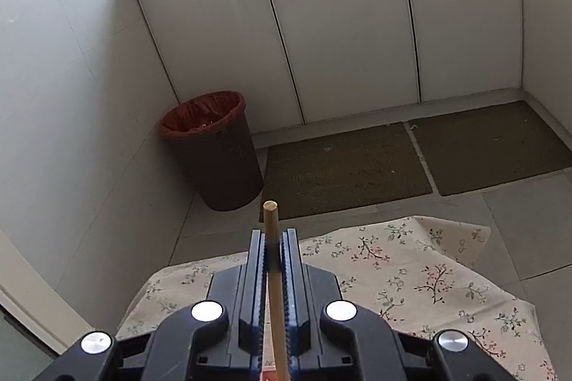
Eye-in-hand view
<question>Does the brown bin surpass 7 inches in width? Return a boolean.</question>
<answer>true</answer>
<question>Let me know the depth of the brown bin. Answer in inches. Digits only.</question>
<answer>36.2</answer>
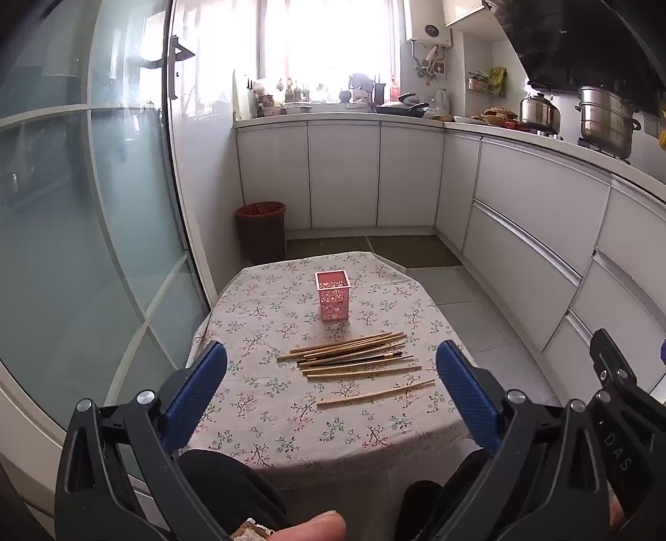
<question>Does the pink perforated holder surpass 6 inches in width? Return a boolean.</question>
<answer>false</answer>
<question>Let me know the depth of the pink perforated holder. Answer in inches. Digits only.</question>
<answer>24.4</answer>
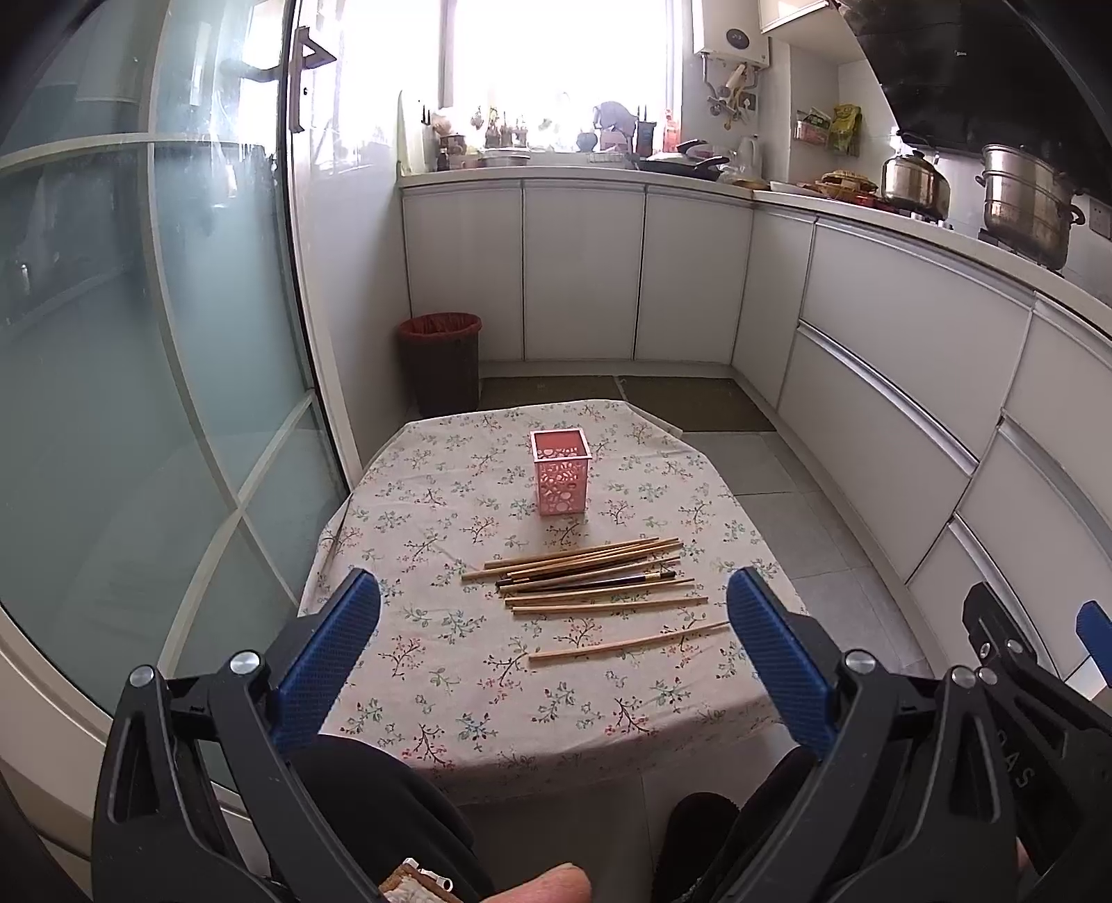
<question>Let me know the depth of the pink perforated holder. Answer in inches. Digits only.</question>
<answer>23.8</answer>
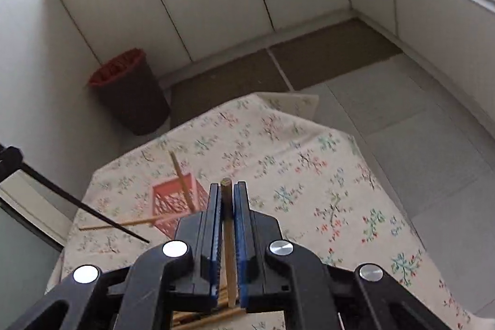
<question>Let me know the depth of the dark bin. Answer in inches. Digits only.</question>
<answer>40.4</answer>
